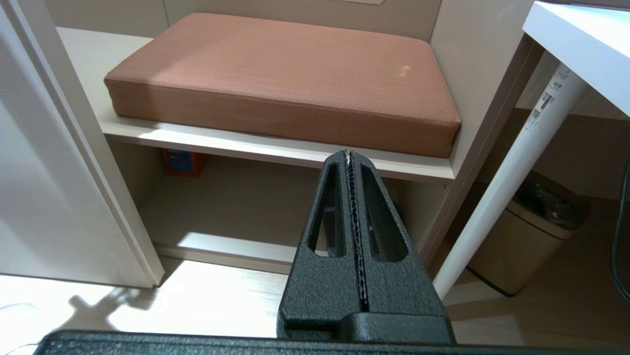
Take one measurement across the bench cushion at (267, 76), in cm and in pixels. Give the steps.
Real span ≈ 66.4 cm
Endpoints: (124, 59), (451, 100)
Span in the image = √((451 − 124)² + (100 − 59)²) = 330 px
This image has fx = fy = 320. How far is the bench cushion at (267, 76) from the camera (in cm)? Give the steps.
Depth = focal length × real span ÷ span in the image = 320 × 66.4 ÷ 330 = 64.4 cm
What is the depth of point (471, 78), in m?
0.569
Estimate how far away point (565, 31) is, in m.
0.331
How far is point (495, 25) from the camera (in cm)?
49.9
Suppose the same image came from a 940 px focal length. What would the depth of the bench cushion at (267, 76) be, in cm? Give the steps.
Depth = focal length × real span ÷ span in the image = 940 × 66.4 ÷ 330 = 189.1 cm
